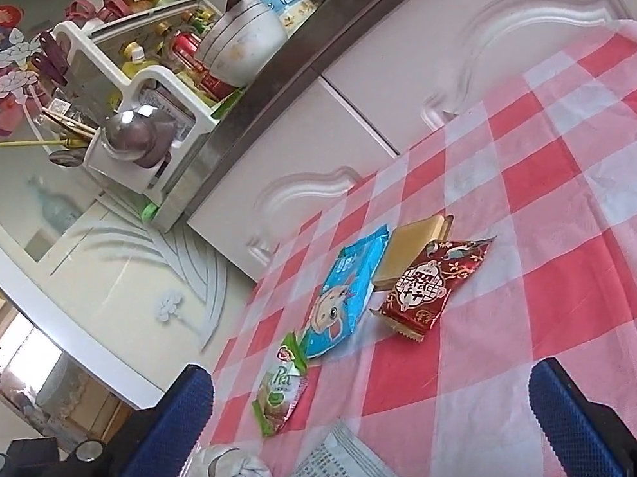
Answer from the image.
If every pixel's x is replaced by image width minus x, does the red snack wrapper then sit to the left or right of the white tissue?
left

For someone facing the camera, would it be right to tell them the white tissue is on their right compared to the red snack wrapper?
yes

